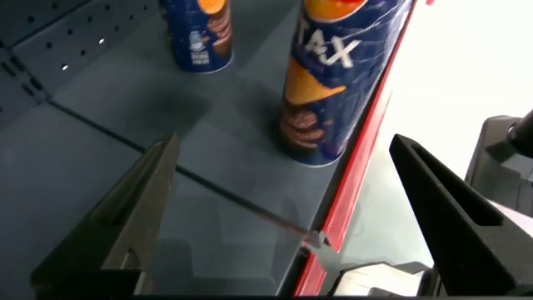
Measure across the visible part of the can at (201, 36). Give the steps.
Physical size ≈ 6.3 cm
Edge pixels: (168, 36), (231, 36)
Apparent size = 231 − 168 = 63 px
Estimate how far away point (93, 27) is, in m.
0.287
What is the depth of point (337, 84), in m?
0.159
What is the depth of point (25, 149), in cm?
23.8
